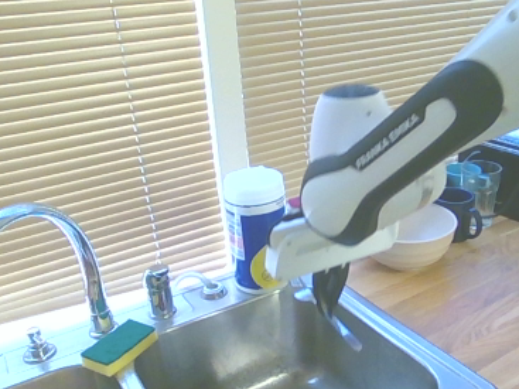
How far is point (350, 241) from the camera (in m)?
0.58
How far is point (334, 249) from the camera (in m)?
0.76
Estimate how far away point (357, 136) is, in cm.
64.5
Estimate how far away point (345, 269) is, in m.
0.80
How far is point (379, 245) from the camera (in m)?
0.80
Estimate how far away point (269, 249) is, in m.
0.73
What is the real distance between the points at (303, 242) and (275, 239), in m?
0.04
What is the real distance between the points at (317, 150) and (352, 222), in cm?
15.0
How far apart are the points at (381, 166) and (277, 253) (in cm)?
24.7
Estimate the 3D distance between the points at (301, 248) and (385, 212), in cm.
18.7
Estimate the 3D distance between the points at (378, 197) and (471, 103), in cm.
12.7
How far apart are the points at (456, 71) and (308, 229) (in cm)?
32.4
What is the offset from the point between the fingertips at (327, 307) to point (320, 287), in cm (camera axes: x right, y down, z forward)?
-1.2, -3.4, -2.6
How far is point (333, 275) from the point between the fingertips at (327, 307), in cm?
7.3
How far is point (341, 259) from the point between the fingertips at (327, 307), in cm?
10.4
